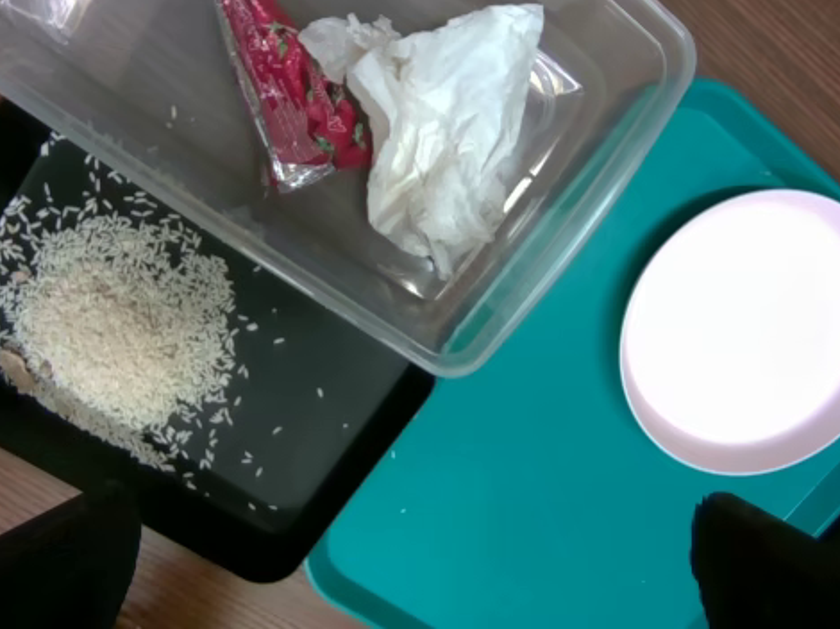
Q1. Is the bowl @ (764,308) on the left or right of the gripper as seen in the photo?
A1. Right

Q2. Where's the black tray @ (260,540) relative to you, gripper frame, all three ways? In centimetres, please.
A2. Left by 10.7 cm / down by 23.9 cm / forward by 21.0 cm

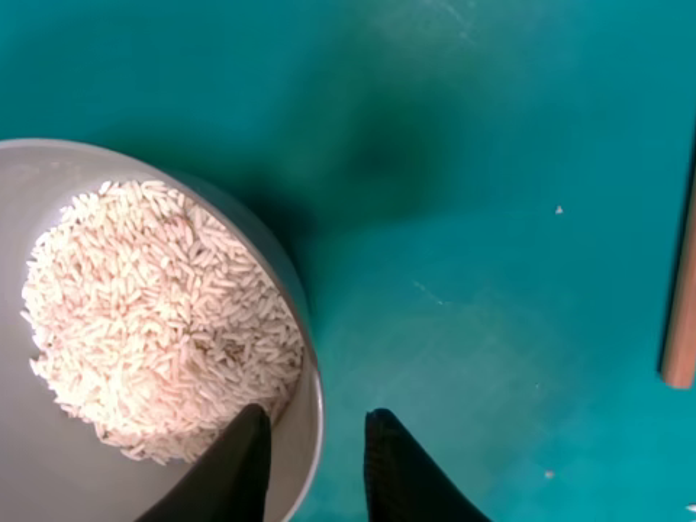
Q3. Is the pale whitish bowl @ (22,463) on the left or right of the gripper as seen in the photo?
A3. Left

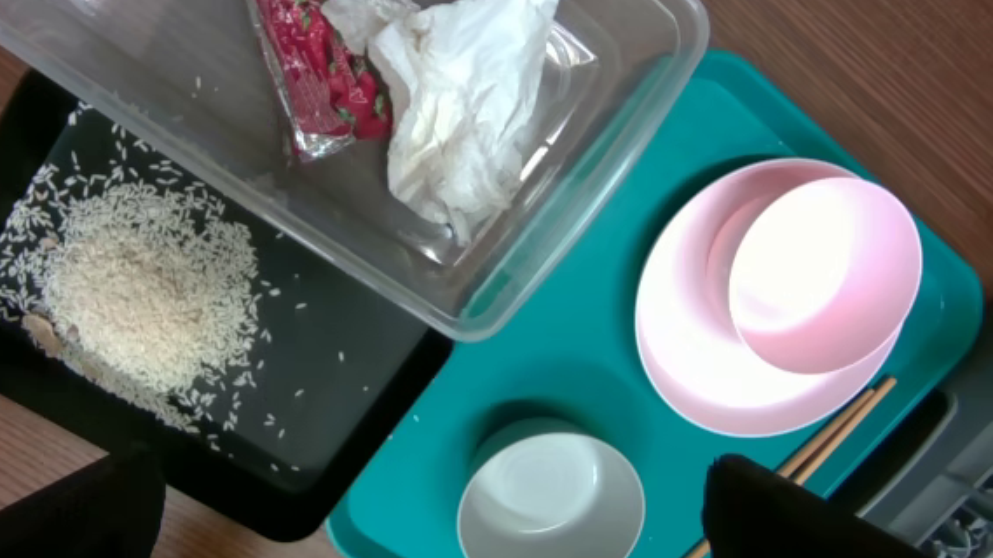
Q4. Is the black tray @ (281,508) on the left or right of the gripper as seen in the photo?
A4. Left

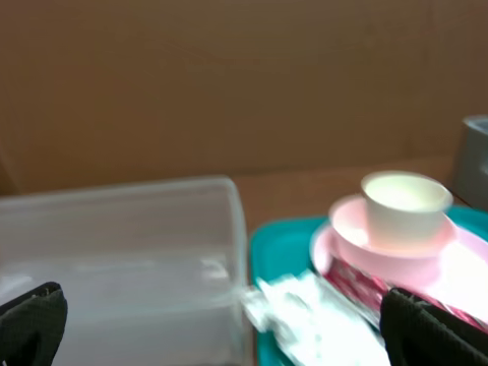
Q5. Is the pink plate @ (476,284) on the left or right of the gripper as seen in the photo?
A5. Right

